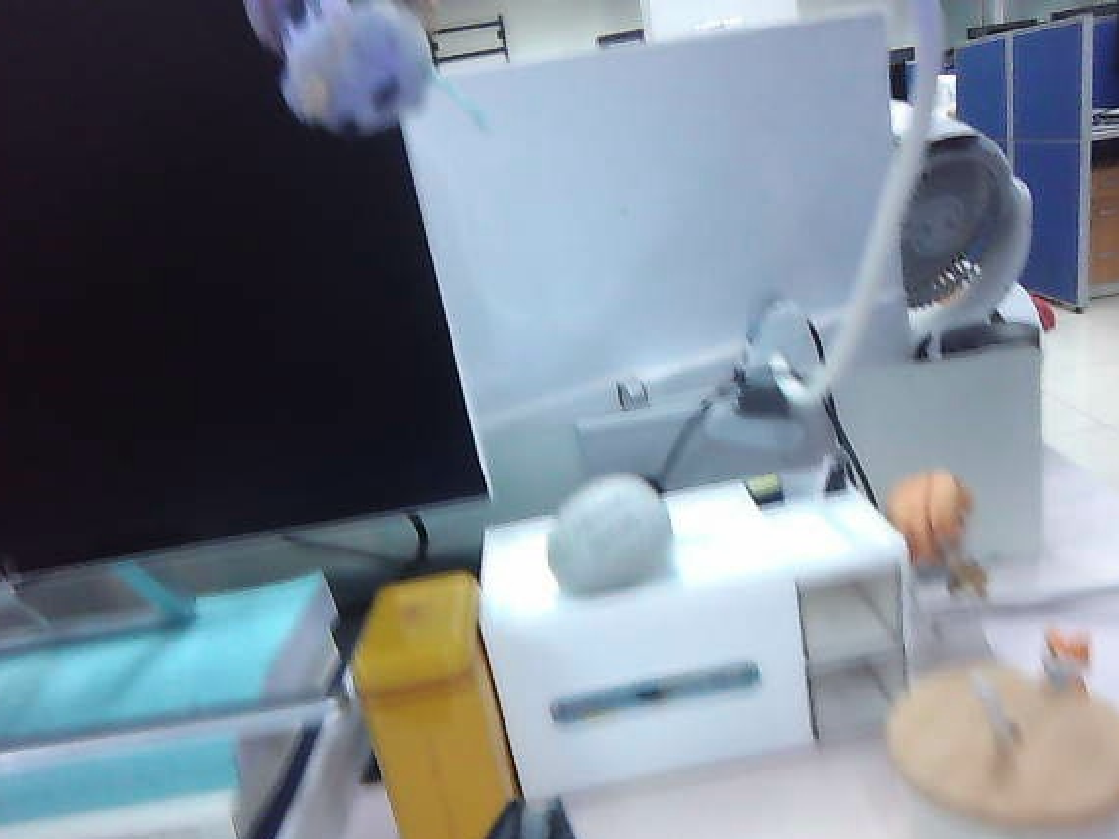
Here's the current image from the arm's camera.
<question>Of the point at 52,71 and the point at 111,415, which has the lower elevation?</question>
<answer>point at 111,415</answer>
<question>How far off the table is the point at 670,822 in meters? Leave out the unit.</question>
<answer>0.000</answer>
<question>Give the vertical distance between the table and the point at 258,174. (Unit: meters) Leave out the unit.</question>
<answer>0.362</answer>
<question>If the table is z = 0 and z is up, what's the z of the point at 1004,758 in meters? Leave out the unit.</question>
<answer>0.085</answer>
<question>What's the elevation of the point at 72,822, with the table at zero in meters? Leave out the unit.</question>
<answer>0.073</answer>
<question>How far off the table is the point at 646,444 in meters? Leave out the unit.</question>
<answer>0.146</answer>
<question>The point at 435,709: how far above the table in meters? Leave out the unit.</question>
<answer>0.104</answer>
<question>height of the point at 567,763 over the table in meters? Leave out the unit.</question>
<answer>0.025</answer>
